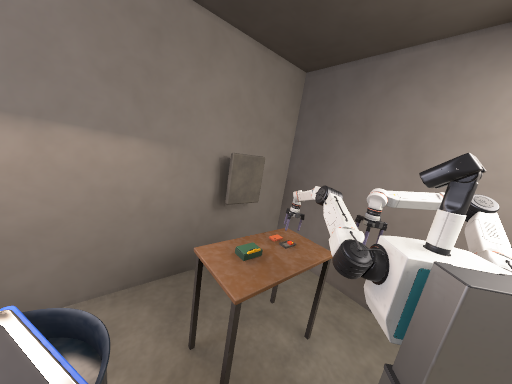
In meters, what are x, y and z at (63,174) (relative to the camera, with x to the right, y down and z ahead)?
(-1.351, -0.123, 1.322)

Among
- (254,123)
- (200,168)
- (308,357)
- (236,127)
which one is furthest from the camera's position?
(254,123)

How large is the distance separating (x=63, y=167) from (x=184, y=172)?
83.4cm

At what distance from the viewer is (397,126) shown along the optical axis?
5.776 ft

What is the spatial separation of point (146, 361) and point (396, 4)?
2915mm

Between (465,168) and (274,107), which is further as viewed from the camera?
(274,107)

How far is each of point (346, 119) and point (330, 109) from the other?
25.7 centimetres

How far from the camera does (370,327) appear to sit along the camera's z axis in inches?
70.40

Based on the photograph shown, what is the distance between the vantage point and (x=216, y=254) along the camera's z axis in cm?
117.0

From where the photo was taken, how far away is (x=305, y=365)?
1.375 metres

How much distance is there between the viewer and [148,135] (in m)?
1.577

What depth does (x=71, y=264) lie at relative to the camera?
1.484 m

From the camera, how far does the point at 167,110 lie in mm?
1616

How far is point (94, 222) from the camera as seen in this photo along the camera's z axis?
150.5 centimetres

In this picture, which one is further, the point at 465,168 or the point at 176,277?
the point at 176,277

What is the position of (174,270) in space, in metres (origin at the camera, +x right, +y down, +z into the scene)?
(-0.891, 0.858, 2.060)

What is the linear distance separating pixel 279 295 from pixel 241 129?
185.7 cm

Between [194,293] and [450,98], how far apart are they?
7.956 ft

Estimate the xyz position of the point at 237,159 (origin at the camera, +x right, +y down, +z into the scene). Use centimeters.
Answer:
(-18.9, -33.2, 192.3)

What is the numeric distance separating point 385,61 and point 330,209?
74.34 inches

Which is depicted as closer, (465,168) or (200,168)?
(465,168)

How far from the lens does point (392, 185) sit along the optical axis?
70.93 inches

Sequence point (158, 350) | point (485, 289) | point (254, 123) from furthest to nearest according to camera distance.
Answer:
point (254, 123), point (158, 350), point (485, 289)
